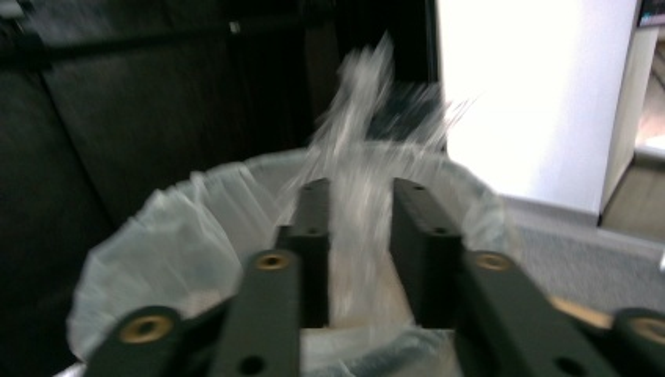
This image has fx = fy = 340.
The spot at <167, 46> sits 103 cm from the camera.
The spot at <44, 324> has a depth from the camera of 96 cm.
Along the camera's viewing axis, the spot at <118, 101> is 98 cm out.
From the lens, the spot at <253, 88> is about 127 cm away.
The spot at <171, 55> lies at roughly 105 cm from the camera.
